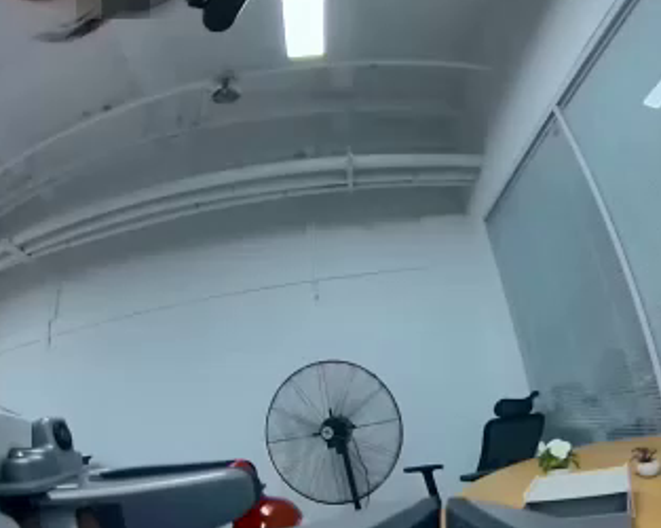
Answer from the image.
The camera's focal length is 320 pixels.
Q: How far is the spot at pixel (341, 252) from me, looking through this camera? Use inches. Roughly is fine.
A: 104 inches.
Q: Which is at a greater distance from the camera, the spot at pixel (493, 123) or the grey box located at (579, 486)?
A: The spot at pixel (493, 123).
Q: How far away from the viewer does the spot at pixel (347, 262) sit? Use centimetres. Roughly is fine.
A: 259 centimetres.
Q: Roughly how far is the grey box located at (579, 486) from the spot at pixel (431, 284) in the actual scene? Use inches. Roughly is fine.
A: 78 inches.
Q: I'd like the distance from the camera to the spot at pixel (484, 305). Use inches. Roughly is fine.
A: 87 inches.
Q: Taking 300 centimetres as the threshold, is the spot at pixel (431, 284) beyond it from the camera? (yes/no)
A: No.
